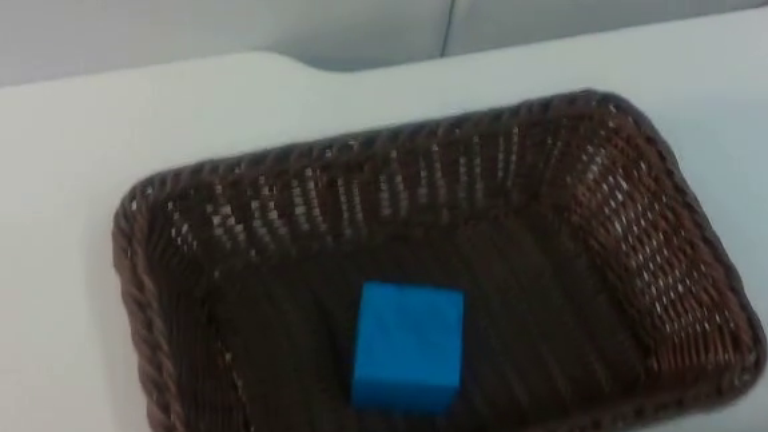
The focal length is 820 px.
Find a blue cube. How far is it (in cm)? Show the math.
Pixel: (410, 324)
Opposite edges: (403, 411), (414, 287)
Apparent size = √((414 − 403)² + (411 − 287)²) = 124 px
True size ≈ 6.4 cm
Depth = focal length × true size / apparent size = 820 × 6.4 / 124 = 42.3 cm
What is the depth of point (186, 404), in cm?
35.8
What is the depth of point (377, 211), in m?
0.454
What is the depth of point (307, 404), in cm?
41.7
